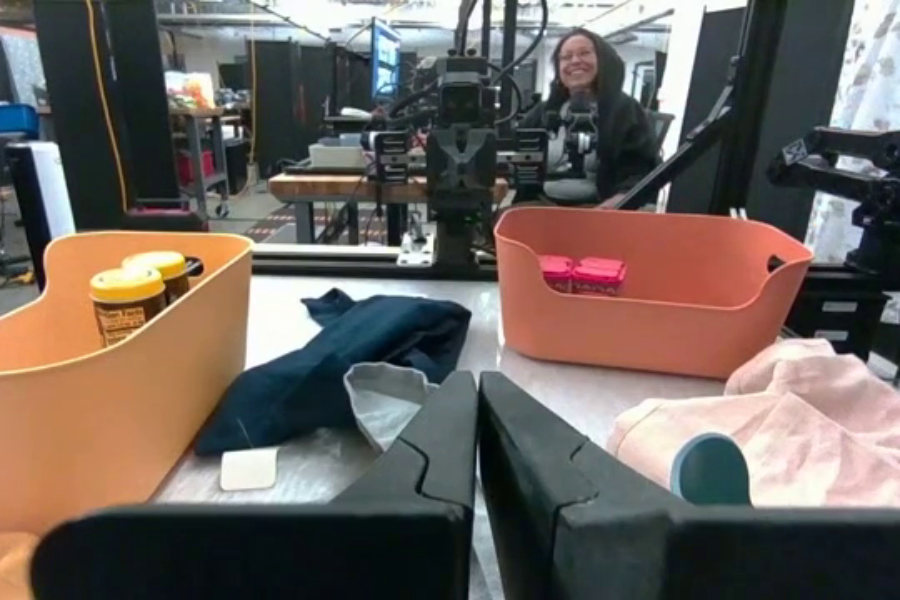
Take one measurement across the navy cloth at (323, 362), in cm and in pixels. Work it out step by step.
Actual size ~ 22.7 cm
Endpoints: (232, 382), (465, 332)
Size in the image = sqrt((465 - 232)**2 + (382 - 332)**2) = 238 px
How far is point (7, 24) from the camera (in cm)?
408.1
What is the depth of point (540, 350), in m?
0.52
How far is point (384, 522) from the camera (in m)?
0.03
